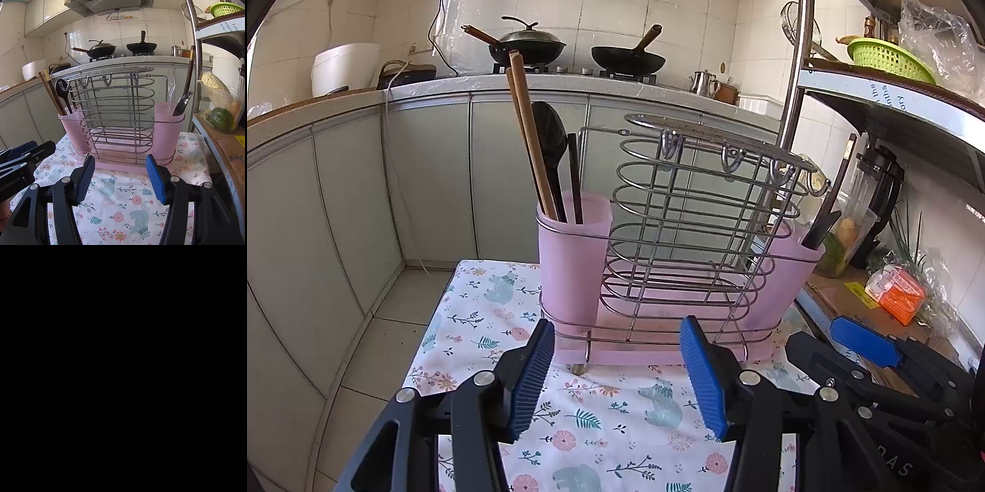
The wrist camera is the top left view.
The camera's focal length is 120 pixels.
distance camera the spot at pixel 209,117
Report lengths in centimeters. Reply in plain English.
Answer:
The estimated depth of the spot at pixel 209,117 from the camera is 36.1 cm.
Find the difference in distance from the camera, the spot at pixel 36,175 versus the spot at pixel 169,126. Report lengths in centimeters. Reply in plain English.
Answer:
Compared with the spot at pixel 169,126, the spot at pixel 36,175 is farther from the lens by 8.0 cm.
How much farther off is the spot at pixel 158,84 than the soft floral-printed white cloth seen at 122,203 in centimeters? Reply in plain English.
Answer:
The spot at pixel 158,84 is more remote from the camera than the soft floral-printed white cloth seen at 122,203 by 68.5 cm.
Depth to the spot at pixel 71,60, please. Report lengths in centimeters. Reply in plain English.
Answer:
Relative to the camera, the spot at pixel 71,60 sits at a depth of 136.6 cm.
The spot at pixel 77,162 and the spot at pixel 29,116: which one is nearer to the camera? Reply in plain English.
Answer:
Weighing the spot at pixel 77,162 against the spot at pixel 29,116 for camera distance, the nearer is the spot at pixel 77,162.
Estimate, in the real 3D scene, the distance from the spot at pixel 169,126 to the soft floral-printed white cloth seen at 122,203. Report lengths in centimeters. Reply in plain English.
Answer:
The estimated distance from the soft floral-printed white cloth seen at 122,203 to the spot at pixel 169,126 is 18.4 cm.
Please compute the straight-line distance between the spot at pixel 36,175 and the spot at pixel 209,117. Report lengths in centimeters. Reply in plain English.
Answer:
The distance separating the spot at pixel 36,175 and the spot at pixel 209,117 is roughly 64.8 cm.
